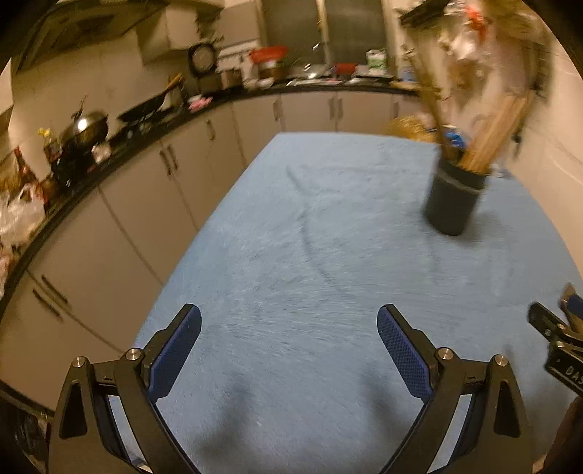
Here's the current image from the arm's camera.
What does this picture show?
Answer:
A kitchen with a light blue table holding a black cup of wooden utensils, with cluttered counters and cabinets behind it and black gripper fingers in front.
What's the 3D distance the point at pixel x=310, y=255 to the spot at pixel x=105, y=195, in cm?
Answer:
78.4
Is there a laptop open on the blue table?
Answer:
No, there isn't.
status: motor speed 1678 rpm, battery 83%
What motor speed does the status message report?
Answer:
1678 rpm
